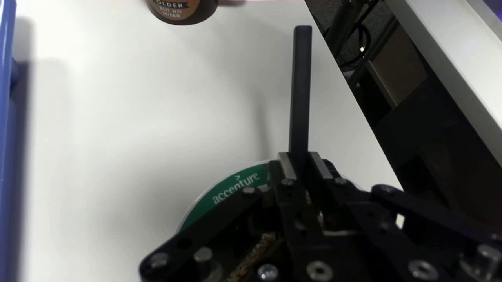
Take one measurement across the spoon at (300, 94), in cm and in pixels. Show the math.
Real span: about 8.2 cm
Edges: (298, 156), (303, 25)
Apparent span = sqrt((303 - 298)^2 + (156 - 25)^2) = 131 px
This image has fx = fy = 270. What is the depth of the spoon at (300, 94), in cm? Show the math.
Distance from the camera = focal length * real span / apparent span = 270 * 8.2 / 131 = 16.9 cm
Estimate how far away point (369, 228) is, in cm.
8.8
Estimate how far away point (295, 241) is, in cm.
8.2
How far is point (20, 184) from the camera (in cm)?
23.1
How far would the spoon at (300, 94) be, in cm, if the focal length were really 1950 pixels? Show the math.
Distance from the camera = focal length * real span / apparent span = 1950 * 8.2 / 131 = 122.1 cm
